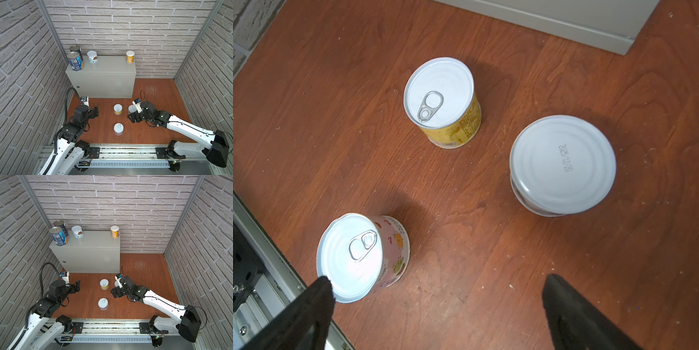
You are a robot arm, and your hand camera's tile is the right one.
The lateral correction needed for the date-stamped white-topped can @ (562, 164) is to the right.
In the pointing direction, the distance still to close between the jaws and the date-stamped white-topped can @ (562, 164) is 10 centimetres.
